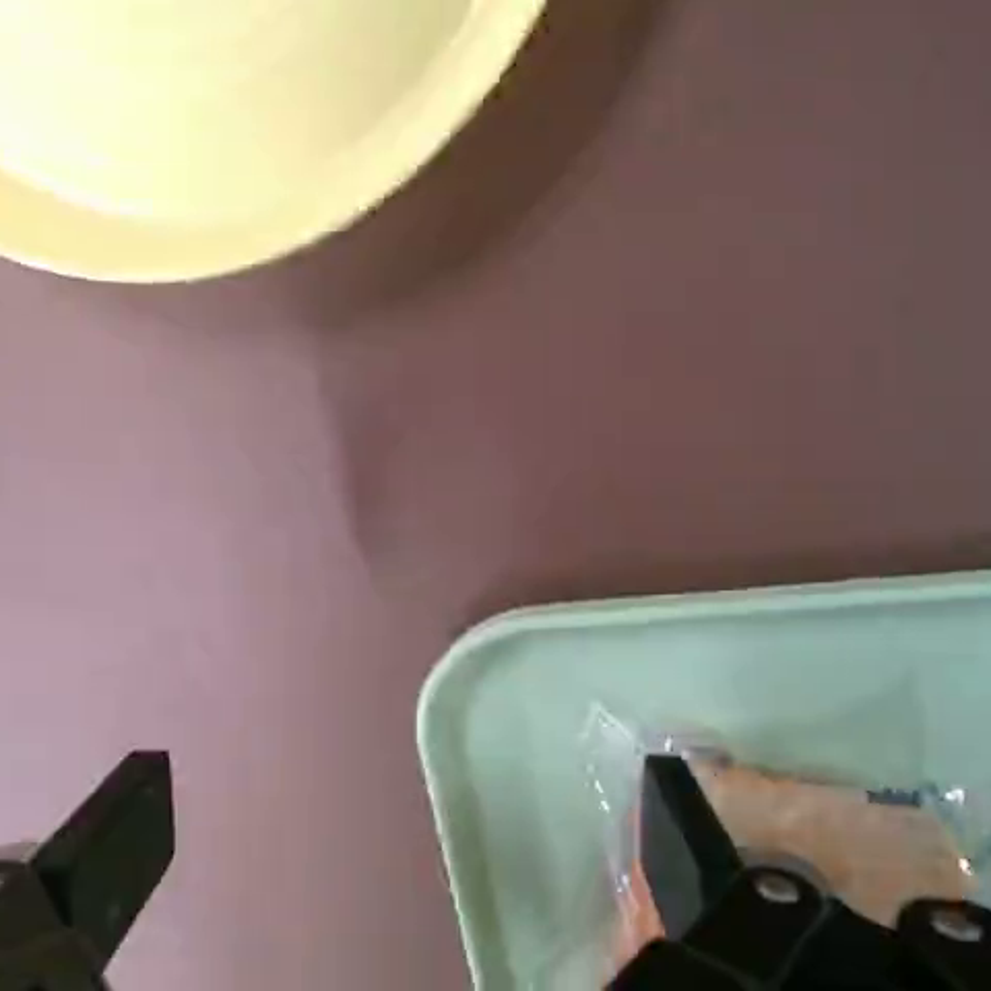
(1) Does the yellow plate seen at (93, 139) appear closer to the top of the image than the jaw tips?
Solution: Yes.
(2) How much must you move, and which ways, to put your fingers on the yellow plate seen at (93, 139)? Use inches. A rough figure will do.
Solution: 3 inches left, 5 inches up, 1 inch forward.
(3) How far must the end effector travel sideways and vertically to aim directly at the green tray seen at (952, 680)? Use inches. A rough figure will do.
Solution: 5 inches right, 0 inches up.
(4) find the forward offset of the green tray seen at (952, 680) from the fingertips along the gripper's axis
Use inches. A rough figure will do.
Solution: 1 inch.
